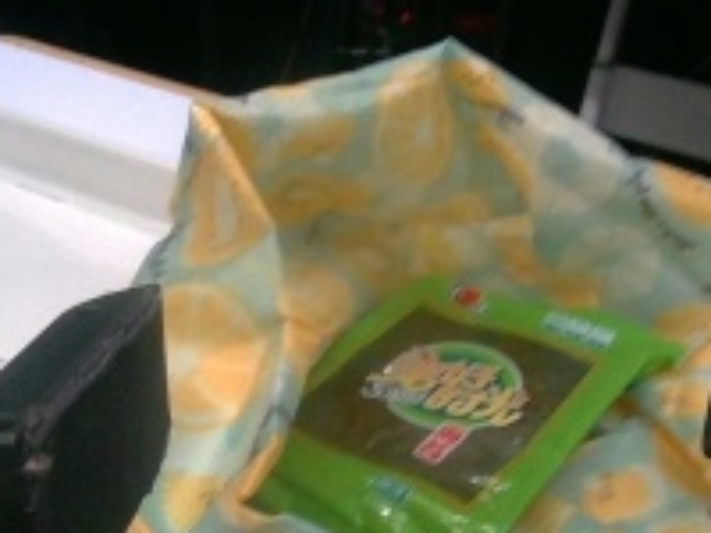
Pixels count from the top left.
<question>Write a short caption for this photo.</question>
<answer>Green snack packet in lemon-print material</answer>
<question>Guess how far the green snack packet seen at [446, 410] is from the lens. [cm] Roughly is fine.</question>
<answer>27</answer>
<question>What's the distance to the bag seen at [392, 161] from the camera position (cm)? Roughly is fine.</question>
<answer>29</answer>
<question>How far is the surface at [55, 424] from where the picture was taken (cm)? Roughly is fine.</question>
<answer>6</answer>
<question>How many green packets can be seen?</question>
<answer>One</answer>
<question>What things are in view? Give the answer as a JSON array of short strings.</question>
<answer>["green packet with a dark center", "lemon-patterned bag or cloth", "black gripper finger", "white surface with a raised edge"]</answer>
